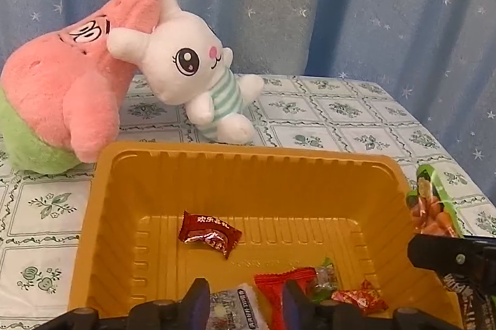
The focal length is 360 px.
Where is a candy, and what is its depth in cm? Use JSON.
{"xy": [200, 228], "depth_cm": 30.1}
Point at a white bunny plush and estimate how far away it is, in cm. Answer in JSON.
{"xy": [184, 62], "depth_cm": 33.3}
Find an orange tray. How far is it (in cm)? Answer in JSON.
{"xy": [302, 208], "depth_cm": 34.2}
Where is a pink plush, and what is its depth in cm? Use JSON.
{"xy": [63, 82], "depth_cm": 28.4}
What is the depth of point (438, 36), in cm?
63.0
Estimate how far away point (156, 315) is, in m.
0.091
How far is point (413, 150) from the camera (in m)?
0.481
